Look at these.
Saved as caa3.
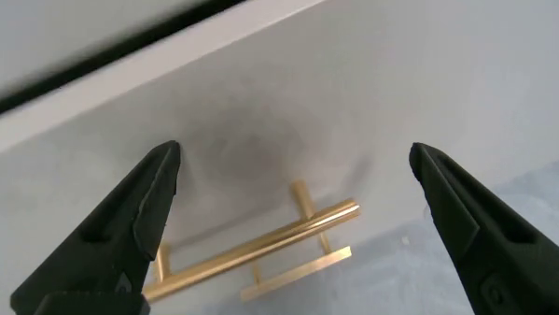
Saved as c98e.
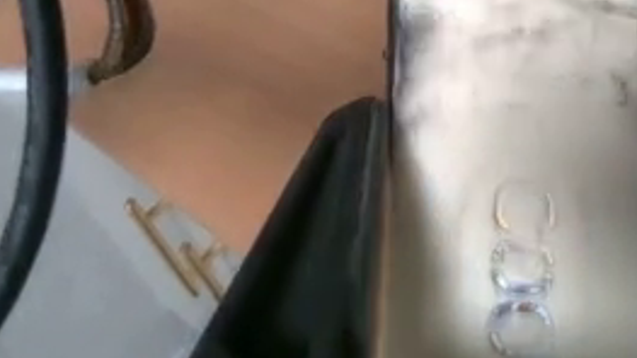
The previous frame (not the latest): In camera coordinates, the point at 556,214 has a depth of 0.572 meters.
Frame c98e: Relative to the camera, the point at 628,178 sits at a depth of 0.119 meters.
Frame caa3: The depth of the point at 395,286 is 0.577 meters.
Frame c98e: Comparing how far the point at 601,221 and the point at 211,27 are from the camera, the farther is the point at 211,27.
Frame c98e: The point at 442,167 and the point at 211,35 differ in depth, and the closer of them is the point at 442,167.
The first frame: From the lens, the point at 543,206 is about 0.583 meters away.
